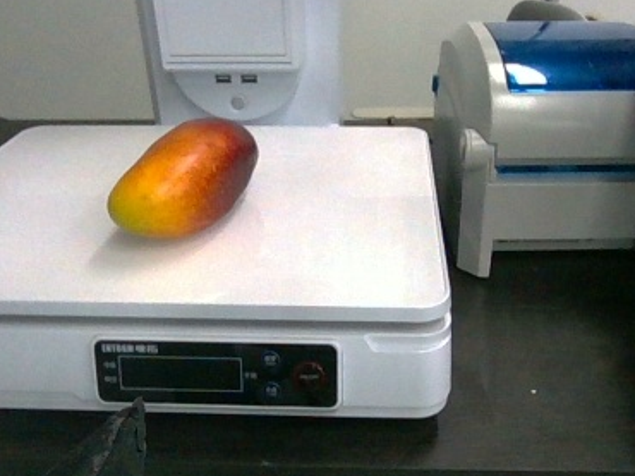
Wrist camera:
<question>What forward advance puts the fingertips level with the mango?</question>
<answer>11.7 inches.</answer>
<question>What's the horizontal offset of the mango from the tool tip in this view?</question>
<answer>Left by 4.4 inches.</answer>
